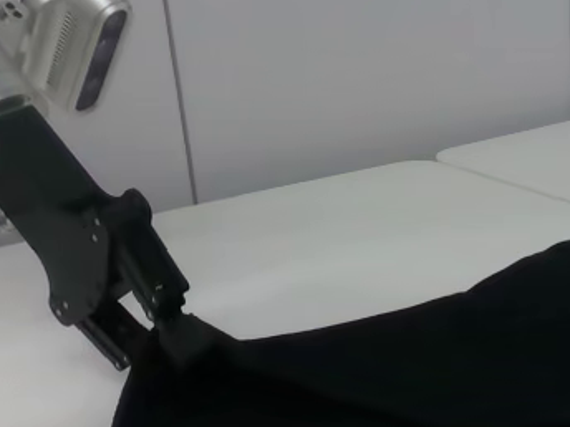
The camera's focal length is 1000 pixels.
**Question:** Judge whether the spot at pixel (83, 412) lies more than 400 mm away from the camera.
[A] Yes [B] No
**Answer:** A

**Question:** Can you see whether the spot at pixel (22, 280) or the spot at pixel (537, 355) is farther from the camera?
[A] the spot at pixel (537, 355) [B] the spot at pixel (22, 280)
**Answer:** B

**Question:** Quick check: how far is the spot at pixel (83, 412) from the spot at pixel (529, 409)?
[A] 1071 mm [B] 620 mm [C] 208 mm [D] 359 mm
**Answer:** C

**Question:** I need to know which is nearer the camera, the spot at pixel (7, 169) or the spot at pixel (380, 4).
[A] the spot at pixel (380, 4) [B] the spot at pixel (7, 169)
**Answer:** B

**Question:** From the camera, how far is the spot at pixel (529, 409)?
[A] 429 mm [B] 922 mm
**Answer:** A

